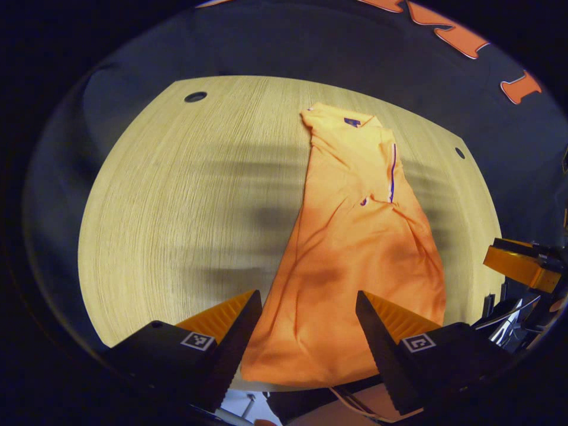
Q: Nearer to camera: the surface at 370,200, or the surface at 400,139?
A. the surface at 370,200
B. the surface at 400,139
A: A.
Q: From the camera, how far is the surface at 176,159?
A. 29 cm
B. 9 cm
C. 16 cm
D. 52 cm
A: A.
Q: When you look at this photo, can you tell me which of the two, the surface at 274,133 or the surface at 200,326, is positioned farther away from the camera that took it?
A. the surface at 200,326
B. the surface at 274,133
A: B.
Q: how far is it the surface at 200,326 to the surface at 274,133
A. 35 cm
B. 11 cm
C. 20 cm
D. 61 cm
A: A.
